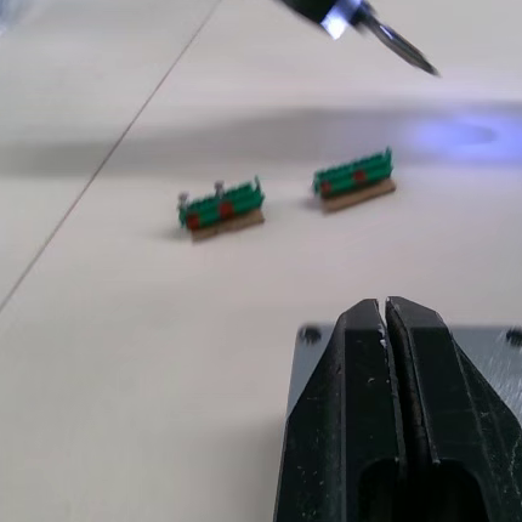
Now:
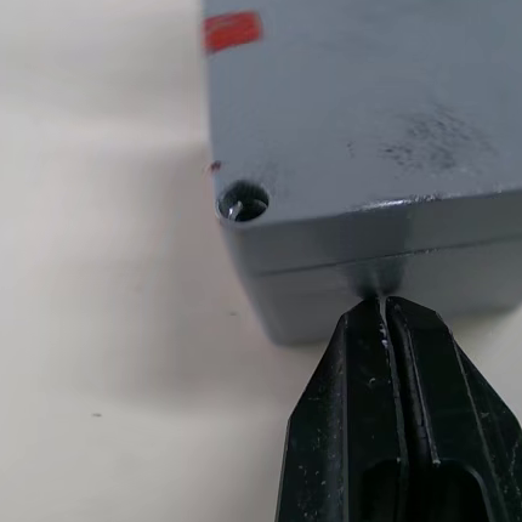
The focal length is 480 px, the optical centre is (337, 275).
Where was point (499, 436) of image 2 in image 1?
on the gripper
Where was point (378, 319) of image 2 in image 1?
on the gripper
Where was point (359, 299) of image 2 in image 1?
on the gripper
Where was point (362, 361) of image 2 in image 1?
on the gripper
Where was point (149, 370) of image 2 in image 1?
out of view
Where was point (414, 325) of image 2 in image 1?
on the gripper
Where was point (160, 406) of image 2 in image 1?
out of view
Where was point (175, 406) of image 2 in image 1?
out of view
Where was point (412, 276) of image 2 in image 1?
out of view
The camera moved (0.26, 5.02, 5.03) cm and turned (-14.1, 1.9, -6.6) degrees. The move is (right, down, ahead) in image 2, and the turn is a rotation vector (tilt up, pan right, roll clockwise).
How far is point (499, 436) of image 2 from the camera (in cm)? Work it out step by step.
Match in image 1: it moves with the camera, so can't triangulate
Depth ≈ 6.0 cm
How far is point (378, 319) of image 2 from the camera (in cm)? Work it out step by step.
Match in image 1: it moves with the camera, so can't triangulate
Depth ≈ 8.7 cm
